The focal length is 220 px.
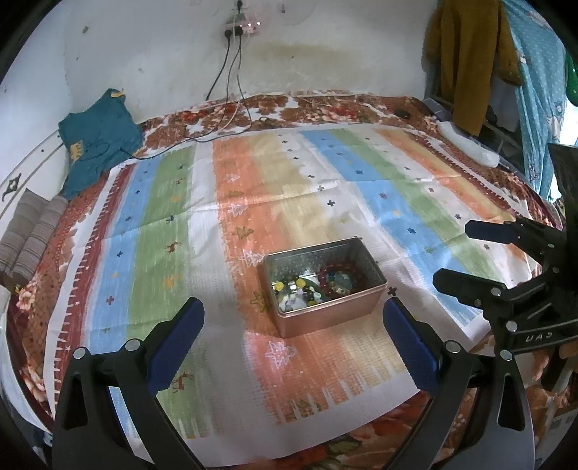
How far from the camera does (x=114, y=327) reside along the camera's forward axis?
0.24m

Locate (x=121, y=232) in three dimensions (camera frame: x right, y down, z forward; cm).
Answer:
(-38.9, -1.4, 39.2)

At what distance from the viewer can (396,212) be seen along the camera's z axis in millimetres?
460

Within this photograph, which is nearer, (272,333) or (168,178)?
(272,333)

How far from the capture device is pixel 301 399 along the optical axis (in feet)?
0.68

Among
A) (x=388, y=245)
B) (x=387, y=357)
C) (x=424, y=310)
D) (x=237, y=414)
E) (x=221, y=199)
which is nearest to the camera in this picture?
(x=237, y=414)

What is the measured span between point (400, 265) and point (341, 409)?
24.7cm

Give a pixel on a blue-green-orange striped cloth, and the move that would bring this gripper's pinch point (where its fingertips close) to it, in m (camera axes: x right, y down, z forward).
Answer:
(252,188), offset (-0.094, -0.151, 0.374)

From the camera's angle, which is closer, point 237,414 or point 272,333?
point 237,414

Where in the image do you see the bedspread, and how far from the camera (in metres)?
(180,224), 0.408 metres

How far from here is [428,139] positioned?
85.1 cm

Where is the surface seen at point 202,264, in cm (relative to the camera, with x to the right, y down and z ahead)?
(-15.0, 4.4, 34.5)

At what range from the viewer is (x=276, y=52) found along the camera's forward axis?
79.7 centimetres

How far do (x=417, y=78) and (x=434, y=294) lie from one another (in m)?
1.44

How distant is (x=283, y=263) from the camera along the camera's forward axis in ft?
1.01

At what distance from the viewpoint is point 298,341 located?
0.875ft

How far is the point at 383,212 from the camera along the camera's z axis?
45.6cm

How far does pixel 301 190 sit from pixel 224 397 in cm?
42.7

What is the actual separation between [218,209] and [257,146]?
31.9 centimetres
